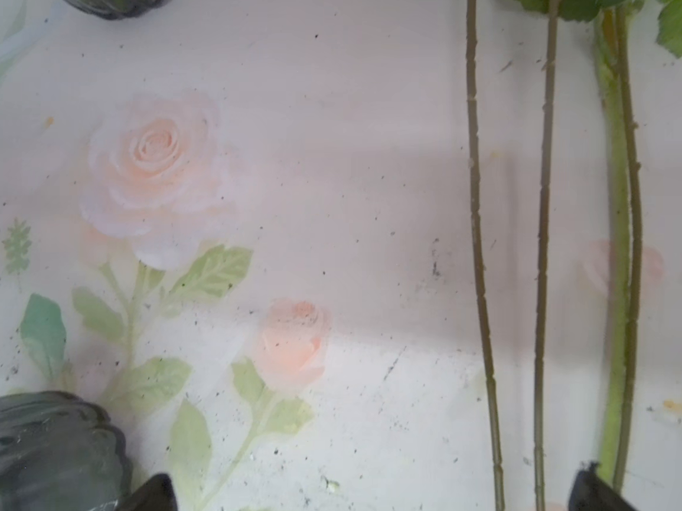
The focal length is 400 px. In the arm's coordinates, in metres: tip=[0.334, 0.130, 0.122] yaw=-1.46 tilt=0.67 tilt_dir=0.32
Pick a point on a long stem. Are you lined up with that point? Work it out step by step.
Long stem: at (501, 494)
Going straight down, the gripper lands at: (408, 412)
Gap right in the picture ≈ 0.044 m
Gap up in the picture ≈ -0.034 m
Picture right, in the arm's axes = (cos(yaw), sin(yaw)) = (cos(-1.46), sin(-1.46)) = (0.111, -0.994)
Picture up, in the arm's axes = (-sin(yaw), cos(yaw)) = (0.994, 0.111)
Move = gap right × picture right + gap up × picture up = 0.044 × (0.111, -0.994) + (-0.034) × (0.994, 0.111) = (-0.029, -0.048) m
Target = tip + move = (0.334, 0.130) + (-0.029, -0.048) = (0.305, 0.082) m
Distance to move = √((-0.029)² + (-0.048)²) = 0.056 m
Lined up (within 0.02 m)? 0.056 ≥ 0.02, so no
